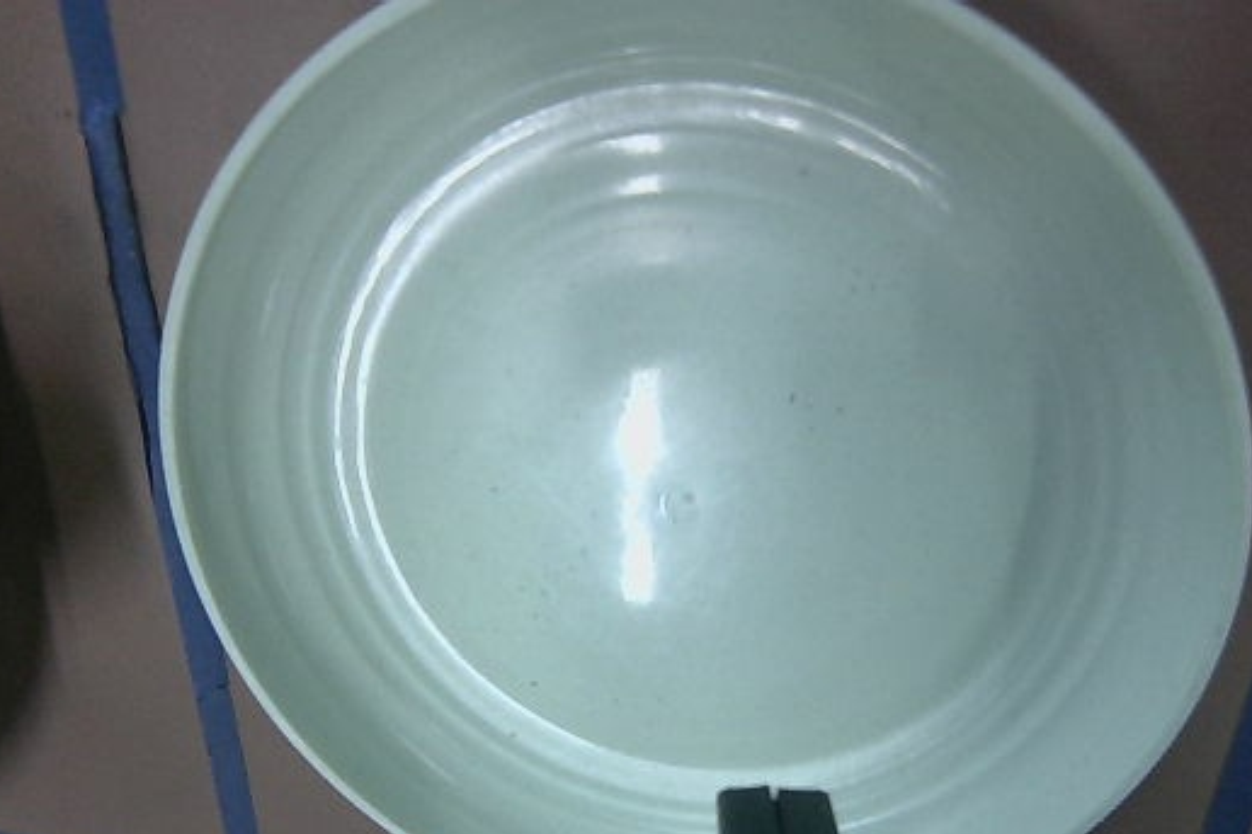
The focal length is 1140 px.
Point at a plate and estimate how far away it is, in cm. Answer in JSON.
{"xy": [690, 401], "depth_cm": 21.5}
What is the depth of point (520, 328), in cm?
21.3
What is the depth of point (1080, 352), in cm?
19.3
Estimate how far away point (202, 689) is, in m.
0.278
